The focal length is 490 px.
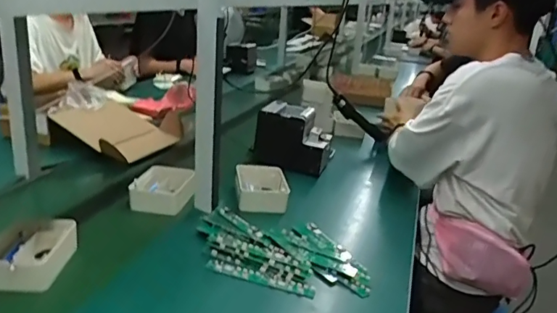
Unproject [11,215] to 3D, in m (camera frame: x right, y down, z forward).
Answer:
(-0.597, 0.132, 1.090)

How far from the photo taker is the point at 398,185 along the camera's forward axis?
125.1 centimetres

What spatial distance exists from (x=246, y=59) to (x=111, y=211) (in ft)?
5.576

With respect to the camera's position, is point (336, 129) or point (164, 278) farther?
point (336, 129)

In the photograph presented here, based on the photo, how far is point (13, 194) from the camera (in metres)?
1.114

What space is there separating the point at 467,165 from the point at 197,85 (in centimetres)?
60.7

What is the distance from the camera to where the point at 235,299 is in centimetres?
75.3

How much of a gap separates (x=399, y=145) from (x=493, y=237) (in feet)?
0.943

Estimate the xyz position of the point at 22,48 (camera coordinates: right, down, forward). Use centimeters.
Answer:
(-54.0, -22.9, 103.2)

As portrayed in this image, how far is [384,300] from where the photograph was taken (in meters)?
0.826

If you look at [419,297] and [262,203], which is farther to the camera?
[419,297]

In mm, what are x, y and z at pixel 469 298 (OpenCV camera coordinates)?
(438, 327, 1120)

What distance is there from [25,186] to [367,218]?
31.31 inches

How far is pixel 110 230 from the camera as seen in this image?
3.458 feet

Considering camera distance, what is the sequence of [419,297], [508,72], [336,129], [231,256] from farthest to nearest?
[336,129] → [419,297] → [508,72] → [231,256]

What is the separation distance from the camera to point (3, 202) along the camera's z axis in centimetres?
109.2

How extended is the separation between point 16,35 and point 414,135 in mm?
889

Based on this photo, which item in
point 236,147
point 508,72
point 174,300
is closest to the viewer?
point 174,300

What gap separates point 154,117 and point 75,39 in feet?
2.321

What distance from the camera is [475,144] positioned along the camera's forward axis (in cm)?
114.3

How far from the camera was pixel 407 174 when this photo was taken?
124.9cm

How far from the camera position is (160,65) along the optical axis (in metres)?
2.472

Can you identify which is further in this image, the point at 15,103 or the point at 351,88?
the point at 351,88
